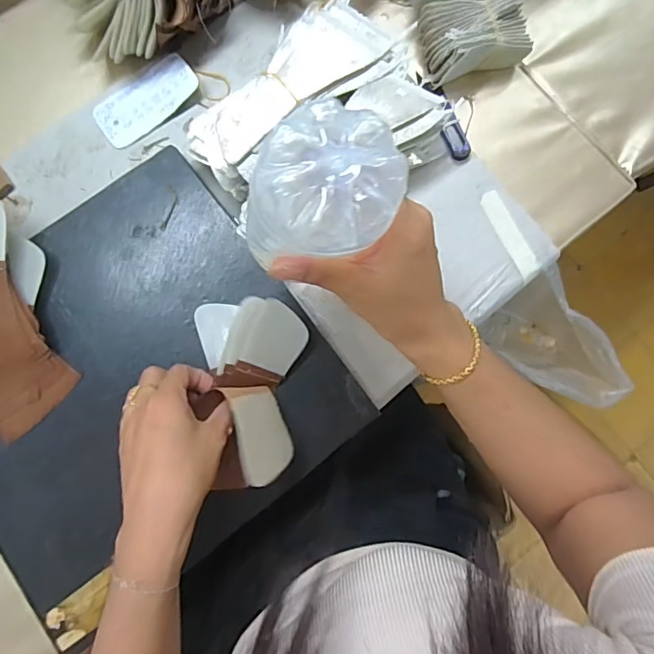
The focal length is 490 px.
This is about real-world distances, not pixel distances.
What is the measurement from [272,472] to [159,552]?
0.292ft

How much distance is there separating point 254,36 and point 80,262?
10.79 inches

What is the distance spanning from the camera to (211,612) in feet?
1.346

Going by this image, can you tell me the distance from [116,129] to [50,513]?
339 mm

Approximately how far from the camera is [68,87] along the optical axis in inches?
17.76

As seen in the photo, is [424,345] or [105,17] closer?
[424,345]

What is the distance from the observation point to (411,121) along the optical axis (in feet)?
1.263

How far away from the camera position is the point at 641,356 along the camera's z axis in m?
1.201

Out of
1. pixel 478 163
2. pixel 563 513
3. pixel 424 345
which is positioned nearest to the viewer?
pixel 424 345

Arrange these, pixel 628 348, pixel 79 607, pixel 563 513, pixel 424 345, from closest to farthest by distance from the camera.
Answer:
pixel 424 345
pixel 563 513
pixel 79 607
pixel 628 348

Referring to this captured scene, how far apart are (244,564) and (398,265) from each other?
306 millimetres

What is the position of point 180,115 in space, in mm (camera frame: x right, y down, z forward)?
(-141, -206, 445)

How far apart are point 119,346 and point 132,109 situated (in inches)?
9.02

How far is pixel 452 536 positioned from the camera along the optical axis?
1.646 feet

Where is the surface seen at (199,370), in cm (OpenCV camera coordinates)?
(-10.2, 3.2, 39.5)

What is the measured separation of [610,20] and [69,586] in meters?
0.722

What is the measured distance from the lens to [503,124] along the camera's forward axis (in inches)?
18.01

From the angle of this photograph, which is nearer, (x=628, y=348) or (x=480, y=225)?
(x=480, y=225)

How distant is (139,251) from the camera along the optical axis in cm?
42.3

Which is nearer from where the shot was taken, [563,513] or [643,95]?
[563,513]

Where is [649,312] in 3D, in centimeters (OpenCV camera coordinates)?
(77.9, -4.5, 119.4)

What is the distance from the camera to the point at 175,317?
1.382 ft

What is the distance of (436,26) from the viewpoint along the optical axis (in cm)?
42.3
